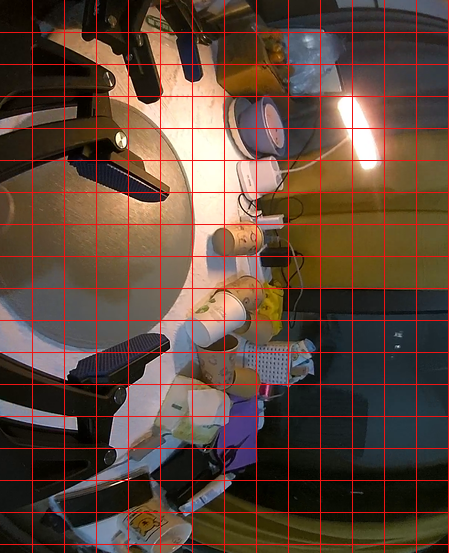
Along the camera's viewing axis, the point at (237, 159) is 19.8 inches out.
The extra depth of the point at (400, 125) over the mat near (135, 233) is 1.8 inches.
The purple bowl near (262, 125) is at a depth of 16.9 inches.
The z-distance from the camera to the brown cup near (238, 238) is 15.9 inches.
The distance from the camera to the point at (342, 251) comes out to 18.9 inches.
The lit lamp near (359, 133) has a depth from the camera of 11.8 inches.
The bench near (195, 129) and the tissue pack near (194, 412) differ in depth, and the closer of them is the tissue pack.
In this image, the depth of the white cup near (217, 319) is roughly 13.6 inches.
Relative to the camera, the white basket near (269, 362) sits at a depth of 19.6 inches.
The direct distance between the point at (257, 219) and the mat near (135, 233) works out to 12.8 inches.
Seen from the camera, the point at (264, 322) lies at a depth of 19.2 inches.
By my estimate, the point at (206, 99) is 15.0 inches from the camera.
